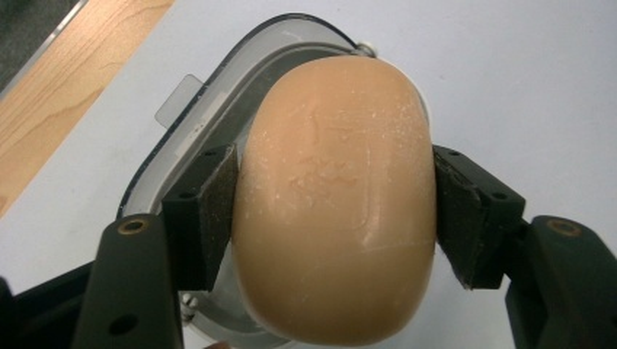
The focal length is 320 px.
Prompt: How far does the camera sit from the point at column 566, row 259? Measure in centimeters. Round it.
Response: 6

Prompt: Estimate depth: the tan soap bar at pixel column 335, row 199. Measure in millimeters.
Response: 80

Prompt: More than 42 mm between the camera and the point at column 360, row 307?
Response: yep

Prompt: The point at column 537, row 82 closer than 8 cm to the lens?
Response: nope

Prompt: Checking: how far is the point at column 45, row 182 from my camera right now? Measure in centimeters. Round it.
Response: 17

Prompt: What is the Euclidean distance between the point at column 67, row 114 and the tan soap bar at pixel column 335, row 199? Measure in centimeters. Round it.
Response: 20

